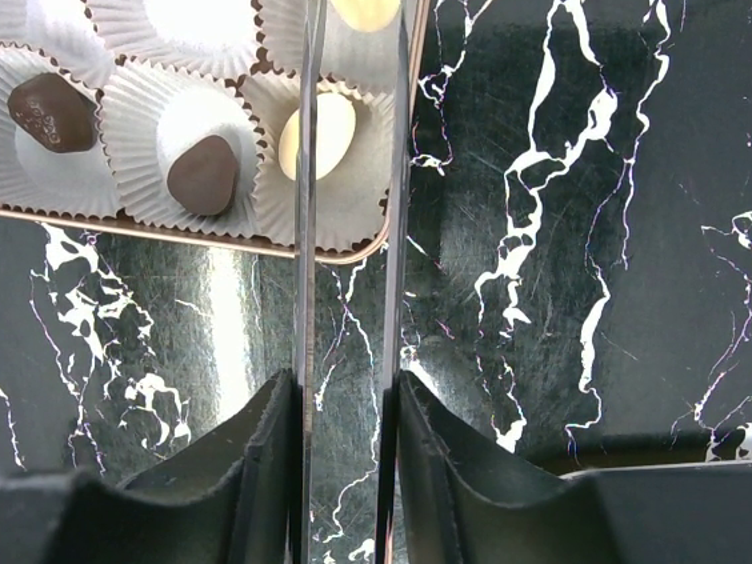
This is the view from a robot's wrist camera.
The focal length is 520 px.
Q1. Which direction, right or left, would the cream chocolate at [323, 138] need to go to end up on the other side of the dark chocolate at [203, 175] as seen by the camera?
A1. left

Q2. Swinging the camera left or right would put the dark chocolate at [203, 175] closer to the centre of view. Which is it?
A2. left

